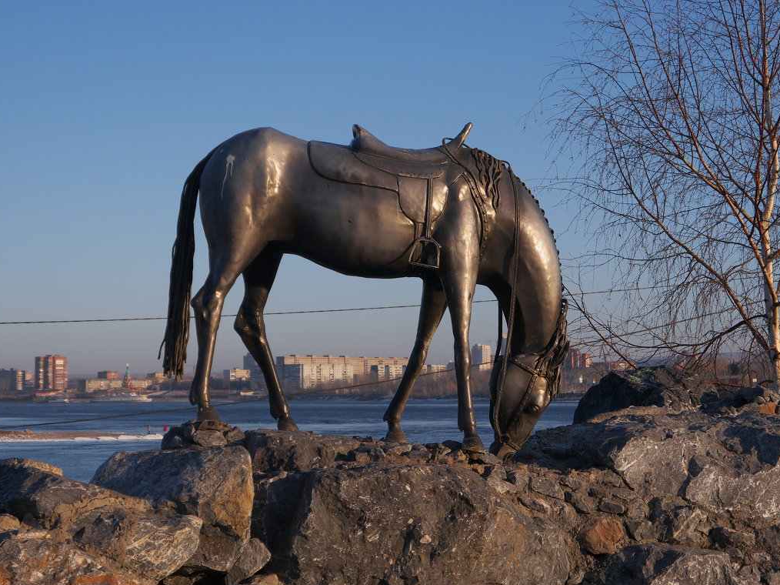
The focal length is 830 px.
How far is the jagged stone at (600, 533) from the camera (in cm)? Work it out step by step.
Edges: (578, 535), (624, 535)
True size ≈ 26.3 cm
Apparent size = 624 - 578 = 46 px
Depth = focal length · true size / apparent size = 830 · 26.3 / 46 = 474.5 cm
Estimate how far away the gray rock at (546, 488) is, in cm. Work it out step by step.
Edges: (529, 480), (564, 492)
True size ≈ 20.4 cm
Apparent size = √((564 - 529)² + (492 - 480)²) = 37 px
Depth = focal length · true size / apparent size = 830 · 20.4 / 37 = 457.6 cm
